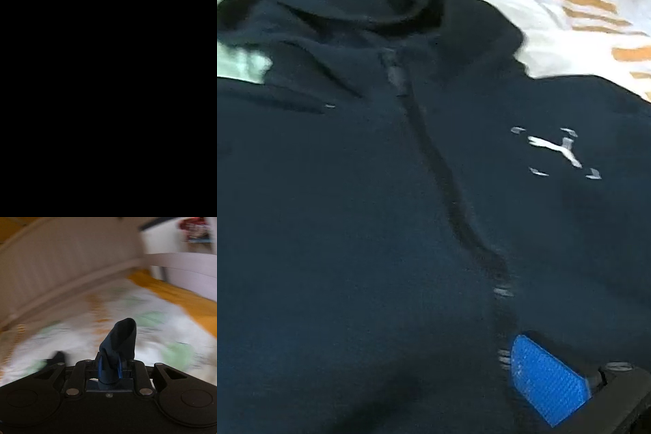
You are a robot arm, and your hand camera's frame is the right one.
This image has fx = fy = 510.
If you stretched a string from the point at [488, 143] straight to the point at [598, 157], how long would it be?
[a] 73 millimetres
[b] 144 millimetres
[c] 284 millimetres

[a]

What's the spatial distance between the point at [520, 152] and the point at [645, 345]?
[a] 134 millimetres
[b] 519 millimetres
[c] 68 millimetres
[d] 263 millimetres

[a]

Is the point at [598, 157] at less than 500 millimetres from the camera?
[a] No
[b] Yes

[b]

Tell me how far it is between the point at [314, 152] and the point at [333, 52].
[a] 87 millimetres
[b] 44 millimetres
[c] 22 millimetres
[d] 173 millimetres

[a]

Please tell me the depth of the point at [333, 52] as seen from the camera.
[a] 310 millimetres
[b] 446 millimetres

[a]

